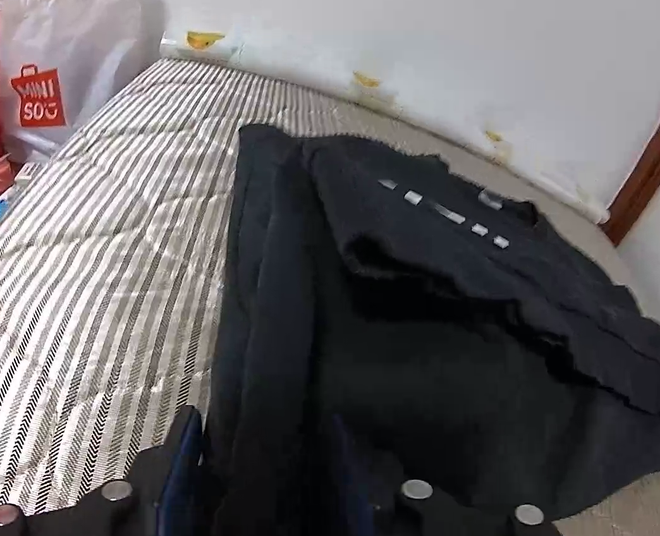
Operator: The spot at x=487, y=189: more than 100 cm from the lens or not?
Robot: no
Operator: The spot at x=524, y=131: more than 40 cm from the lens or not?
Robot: yes
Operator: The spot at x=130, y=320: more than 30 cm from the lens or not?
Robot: no
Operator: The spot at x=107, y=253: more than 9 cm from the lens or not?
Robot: yes
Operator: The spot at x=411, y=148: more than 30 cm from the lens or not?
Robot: yes
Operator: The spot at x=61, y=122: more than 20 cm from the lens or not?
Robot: yes
